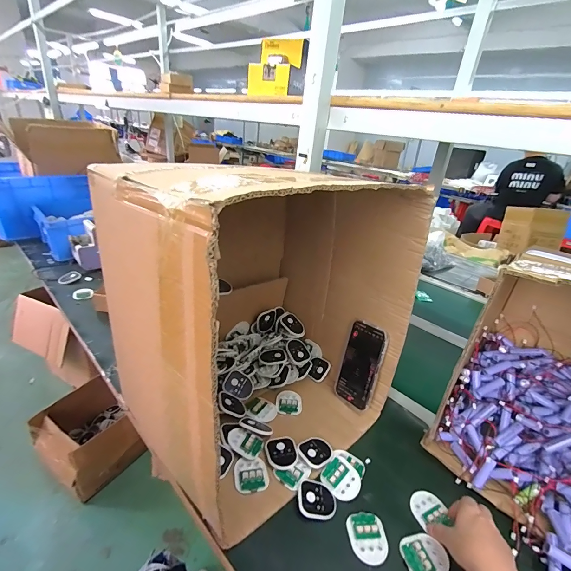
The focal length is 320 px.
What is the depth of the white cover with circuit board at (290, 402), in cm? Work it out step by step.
Edge pixels: (275, 402), (302, 402)
Real size ≈ 5.2 cm
Size in the image = 302 - 275 = 27 px
Depth = focal length · real size / size in the image = 320 · 5.2 / 27 = 61.6 cm
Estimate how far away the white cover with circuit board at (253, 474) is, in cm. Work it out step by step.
Edge pixels: (244, 458), (244, 494)
Real size ≈ 5.5 cm
Size in the image = 494 - 458 = 36 px
Depth = focal length · real size / size in the image = 320 · 5.5 / 36 = 48.9 cm
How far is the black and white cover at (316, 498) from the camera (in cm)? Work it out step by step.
Edge pixels: (316, 481), (316, 520)
Real size ≈ 5.8 cm
Size in the image = 520 - 481 = 39 px
Depth = focal length · real size / size in the image = 320 · 5.8 / 39 = 47.6 cm
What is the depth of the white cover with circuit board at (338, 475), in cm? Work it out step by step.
Edge pixels: (326, 464), (357, 496)
Real size ≈ 6.9 cm
Size in the image = √((357 - 326)² + (496 - 464)²) = 45 px
Depth = focal length · real size / size in the image = 320 · 6.9 / 45 = 49.1 cm
